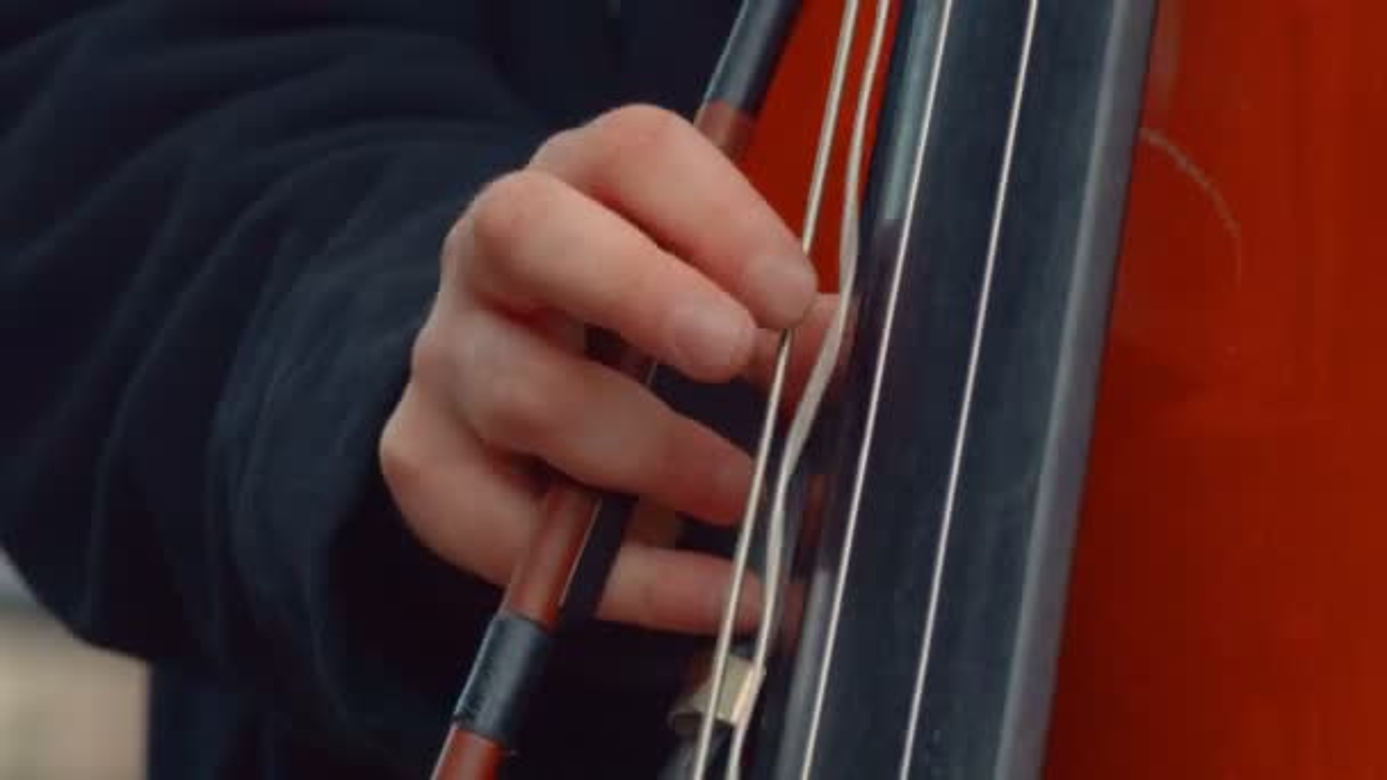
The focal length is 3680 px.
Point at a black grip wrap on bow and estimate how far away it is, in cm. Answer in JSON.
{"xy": [503, 678], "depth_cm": 64.6}
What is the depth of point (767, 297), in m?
0.645
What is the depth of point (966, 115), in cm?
63.7
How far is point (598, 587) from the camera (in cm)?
66.8
